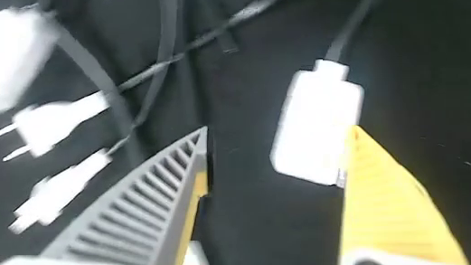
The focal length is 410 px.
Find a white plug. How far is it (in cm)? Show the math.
Position in the image: (42, 126)
Opposite edges: (39, 107), (61, 139)
Span in pixels = sqrt((61 - 39)^2 + (139 - 107)^2) = 39 px
Actual span: about 1.9 cm
Depth = focal length * actual span / span in pixels = 410 * 1.9 / 39 = 20.0 cm
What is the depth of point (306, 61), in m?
0.206
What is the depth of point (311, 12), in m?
0.204
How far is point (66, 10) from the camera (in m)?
0.205
